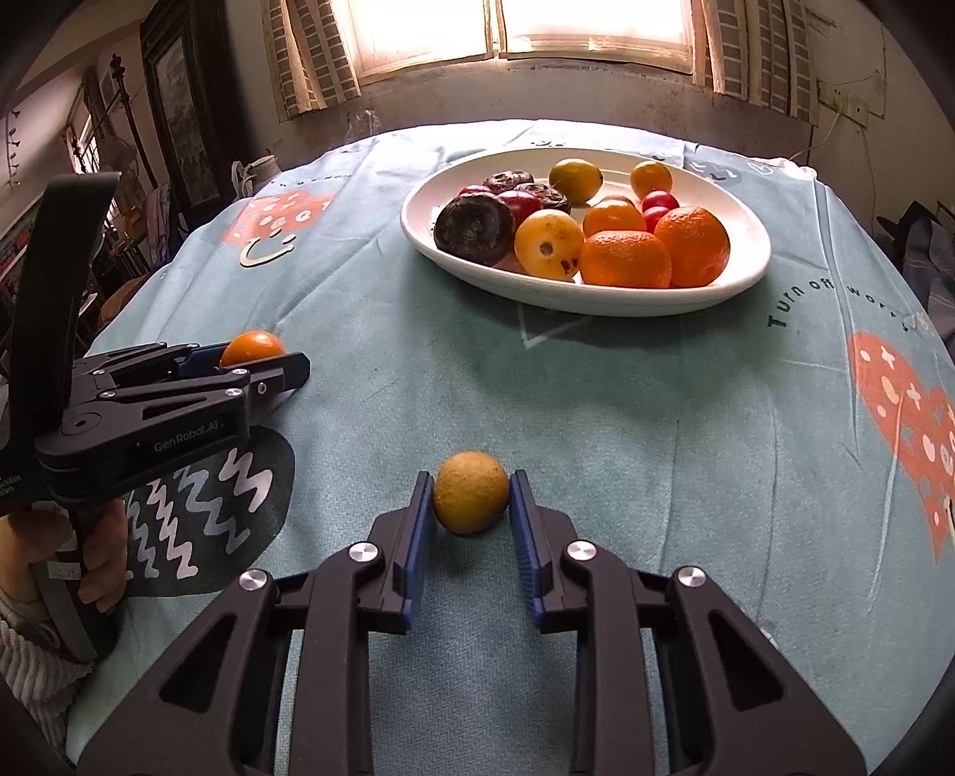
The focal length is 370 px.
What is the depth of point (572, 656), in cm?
8.6
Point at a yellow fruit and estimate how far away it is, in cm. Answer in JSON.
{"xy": [548, 243], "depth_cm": 16.8}
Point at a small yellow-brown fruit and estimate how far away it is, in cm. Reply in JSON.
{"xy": [471, 498], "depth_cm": 10.9}
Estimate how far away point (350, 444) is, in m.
0.149
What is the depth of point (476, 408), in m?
0.152
